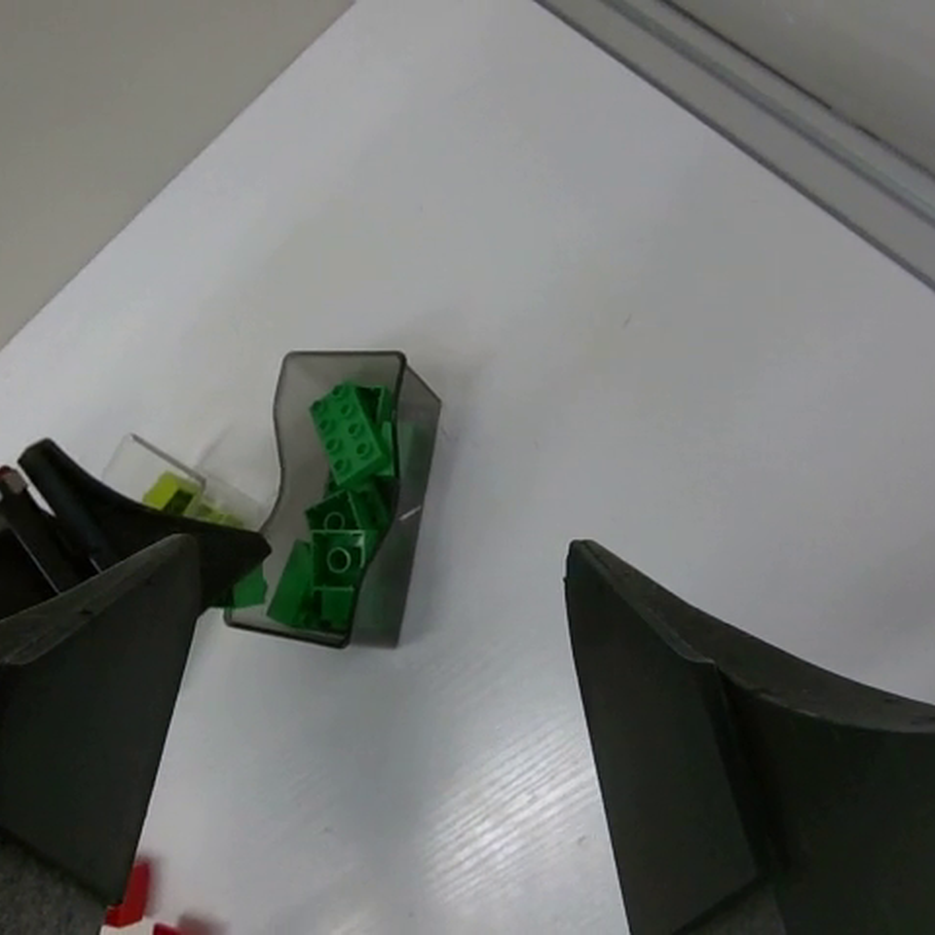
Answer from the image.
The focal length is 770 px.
Is the dark grey container seen at (310, 371) located left or right of the gripper in the camera view?
left
In the frame, is the green lego seen at (349, 439) left or right of the gripper jaws?
left
